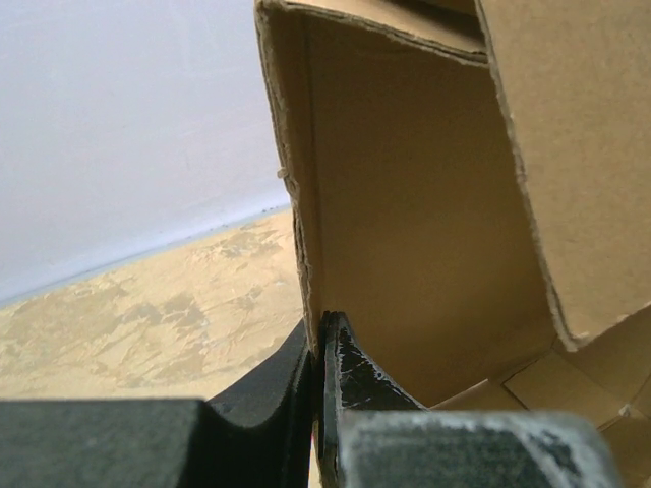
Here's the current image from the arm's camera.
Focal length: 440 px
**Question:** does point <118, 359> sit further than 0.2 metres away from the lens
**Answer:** Yes

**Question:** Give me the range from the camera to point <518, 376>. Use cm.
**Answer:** 28.7 centimetres

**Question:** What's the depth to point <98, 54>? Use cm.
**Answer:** 39.5 centimetres

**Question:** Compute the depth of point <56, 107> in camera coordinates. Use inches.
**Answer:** 16.0 inches

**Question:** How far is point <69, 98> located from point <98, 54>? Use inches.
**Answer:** 1.9 inches

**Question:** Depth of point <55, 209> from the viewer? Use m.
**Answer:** 0.455 metres

